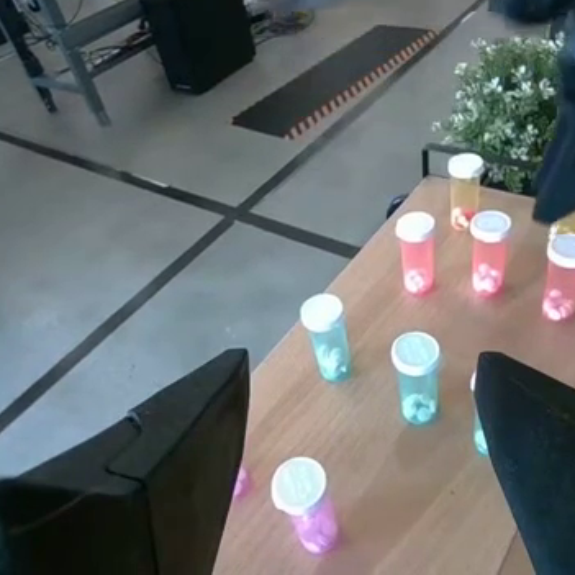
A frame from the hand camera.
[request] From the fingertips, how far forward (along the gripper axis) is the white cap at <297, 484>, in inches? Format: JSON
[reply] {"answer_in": 4.2}
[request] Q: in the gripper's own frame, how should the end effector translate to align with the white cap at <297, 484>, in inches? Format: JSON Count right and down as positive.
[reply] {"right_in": -0.9, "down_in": 4.7}
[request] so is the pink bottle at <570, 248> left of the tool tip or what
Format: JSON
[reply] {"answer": false}
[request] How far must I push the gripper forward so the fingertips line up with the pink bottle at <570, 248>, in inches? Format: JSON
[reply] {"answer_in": 9.1}
